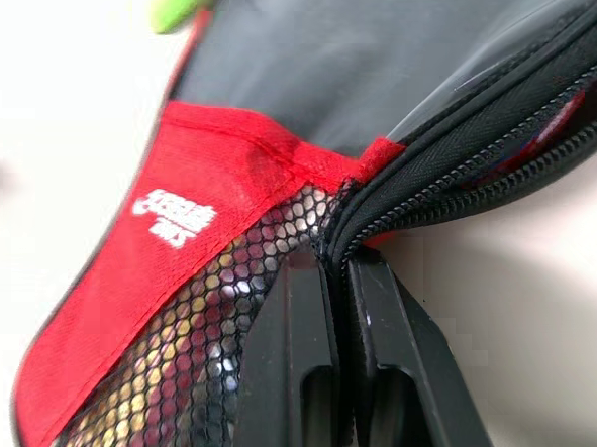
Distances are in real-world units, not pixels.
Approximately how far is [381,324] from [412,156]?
3.3 cm

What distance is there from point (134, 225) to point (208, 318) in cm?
5.8

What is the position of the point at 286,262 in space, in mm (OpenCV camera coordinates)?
(-2, 8, 81)

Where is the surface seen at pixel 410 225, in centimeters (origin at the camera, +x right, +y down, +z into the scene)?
(2.4, 0.0, 8.5)

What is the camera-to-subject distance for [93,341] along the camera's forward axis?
0.413 feet

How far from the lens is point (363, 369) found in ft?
0.208

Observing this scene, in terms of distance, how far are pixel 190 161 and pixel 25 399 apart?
10.0 centimetres

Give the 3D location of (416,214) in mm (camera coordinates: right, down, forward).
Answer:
(24, -2, 83)

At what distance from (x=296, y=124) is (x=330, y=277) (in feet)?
0.223

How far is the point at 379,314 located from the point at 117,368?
0.275ft

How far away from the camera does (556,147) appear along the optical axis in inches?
3.19

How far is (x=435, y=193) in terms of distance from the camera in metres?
0.079

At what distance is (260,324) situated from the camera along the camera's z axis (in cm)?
6.9

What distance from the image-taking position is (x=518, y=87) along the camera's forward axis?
72mm

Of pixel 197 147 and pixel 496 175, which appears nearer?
pixel 496 175

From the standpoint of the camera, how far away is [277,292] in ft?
0.241

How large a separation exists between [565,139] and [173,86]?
0.188 metres

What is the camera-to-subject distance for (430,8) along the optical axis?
123mm

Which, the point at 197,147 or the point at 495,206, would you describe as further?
the point at 197,147

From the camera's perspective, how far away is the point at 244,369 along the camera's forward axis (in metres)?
0.061

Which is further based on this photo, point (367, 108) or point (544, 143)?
point (367, 108)
